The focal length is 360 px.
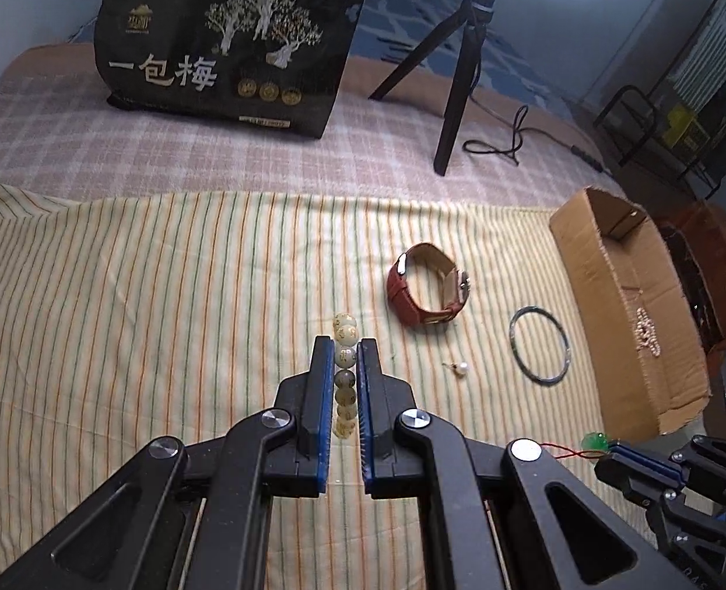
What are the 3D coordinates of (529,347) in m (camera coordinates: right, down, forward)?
(0.140, 0.047, 0.278)

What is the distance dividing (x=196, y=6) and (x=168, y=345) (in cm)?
26.4

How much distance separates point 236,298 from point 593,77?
7.700 feet

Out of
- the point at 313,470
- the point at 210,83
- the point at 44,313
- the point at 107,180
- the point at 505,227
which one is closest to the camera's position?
the point at 313,470

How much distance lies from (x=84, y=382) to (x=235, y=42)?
0.275m

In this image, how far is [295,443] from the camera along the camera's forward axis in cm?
7.9

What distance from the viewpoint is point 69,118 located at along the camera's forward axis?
230 millimetres

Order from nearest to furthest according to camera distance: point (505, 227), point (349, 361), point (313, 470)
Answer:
1. point (313, 470)
2. point (349, 361)
3. point (505, 227)

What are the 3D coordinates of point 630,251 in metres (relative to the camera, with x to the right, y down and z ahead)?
(0.367, -0.047, 0.389)

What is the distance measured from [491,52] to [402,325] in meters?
0.794

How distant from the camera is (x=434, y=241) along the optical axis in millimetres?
296

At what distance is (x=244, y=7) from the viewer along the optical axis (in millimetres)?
206

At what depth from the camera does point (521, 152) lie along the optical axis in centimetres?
42.8

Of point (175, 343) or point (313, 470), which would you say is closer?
point (313, 470)

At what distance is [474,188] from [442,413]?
23.4 centimetres

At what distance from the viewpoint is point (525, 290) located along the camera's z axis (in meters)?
0.306

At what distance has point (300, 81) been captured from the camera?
257 mm

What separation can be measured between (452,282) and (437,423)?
19.2 centimetres

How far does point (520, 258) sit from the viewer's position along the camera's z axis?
0.322 metres

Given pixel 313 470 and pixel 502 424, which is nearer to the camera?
pixel 313 470

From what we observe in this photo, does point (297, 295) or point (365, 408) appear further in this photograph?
point (297, 295)

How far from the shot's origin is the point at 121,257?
20.3cm

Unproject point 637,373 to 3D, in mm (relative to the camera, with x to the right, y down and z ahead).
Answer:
(231, 73, 233)
